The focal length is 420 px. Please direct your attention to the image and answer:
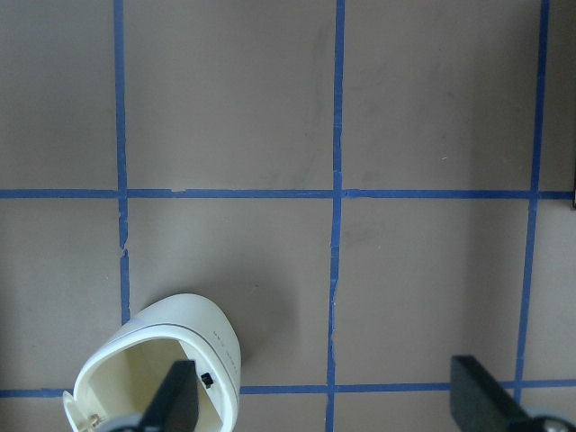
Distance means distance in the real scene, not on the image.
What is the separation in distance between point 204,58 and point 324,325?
336 mm

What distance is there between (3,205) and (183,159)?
207mm

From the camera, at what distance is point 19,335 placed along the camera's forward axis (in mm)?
481

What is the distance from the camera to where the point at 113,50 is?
448 mm

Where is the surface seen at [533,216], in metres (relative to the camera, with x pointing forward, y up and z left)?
(0.497, -0.004, -0.287)

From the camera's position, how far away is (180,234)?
0.478m

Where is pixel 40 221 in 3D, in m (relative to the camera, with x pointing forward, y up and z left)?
(0.467, -0.010, 0.284)

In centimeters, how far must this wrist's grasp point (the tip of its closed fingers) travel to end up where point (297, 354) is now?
35.9

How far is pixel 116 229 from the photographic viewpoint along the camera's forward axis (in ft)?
1.552

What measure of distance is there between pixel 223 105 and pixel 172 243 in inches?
6.58

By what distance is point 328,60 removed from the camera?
46.4 centimetres

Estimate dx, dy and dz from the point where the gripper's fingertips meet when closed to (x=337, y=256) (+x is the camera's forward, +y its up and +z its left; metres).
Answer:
(0.331, 0.008, -0.041)

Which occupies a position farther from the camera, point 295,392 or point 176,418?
point 295,392

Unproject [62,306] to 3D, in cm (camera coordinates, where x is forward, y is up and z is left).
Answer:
(48.0, -10.8, 26.7)

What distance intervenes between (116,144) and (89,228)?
0.100 m

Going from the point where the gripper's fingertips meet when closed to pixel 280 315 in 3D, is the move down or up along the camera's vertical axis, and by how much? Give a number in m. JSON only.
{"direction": "down", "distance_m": 0.062}

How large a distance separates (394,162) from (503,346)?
0.269 m

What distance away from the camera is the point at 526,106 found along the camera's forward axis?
482 millimetres

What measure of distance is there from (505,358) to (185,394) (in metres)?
0.504

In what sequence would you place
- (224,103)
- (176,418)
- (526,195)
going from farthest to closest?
(526,195)
(224,103)
(176,418)

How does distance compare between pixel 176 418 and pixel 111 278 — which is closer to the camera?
pixel 176 418

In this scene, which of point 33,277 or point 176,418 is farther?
point 33,277

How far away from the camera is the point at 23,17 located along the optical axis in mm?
439

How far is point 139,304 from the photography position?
48.4 centimetres

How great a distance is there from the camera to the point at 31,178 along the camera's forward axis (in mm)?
461

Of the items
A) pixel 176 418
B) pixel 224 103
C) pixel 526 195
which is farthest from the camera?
pixel 526 195

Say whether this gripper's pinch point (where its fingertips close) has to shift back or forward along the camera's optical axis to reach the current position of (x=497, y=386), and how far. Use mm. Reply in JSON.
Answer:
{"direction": "back", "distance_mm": 38}
